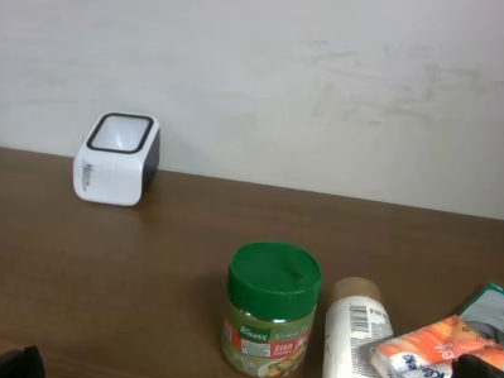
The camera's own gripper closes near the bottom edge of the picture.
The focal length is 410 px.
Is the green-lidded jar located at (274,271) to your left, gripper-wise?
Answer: no
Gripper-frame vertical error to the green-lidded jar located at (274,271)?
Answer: 7.6 cm down
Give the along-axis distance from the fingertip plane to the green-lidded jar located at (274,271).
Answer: 17.6 cm
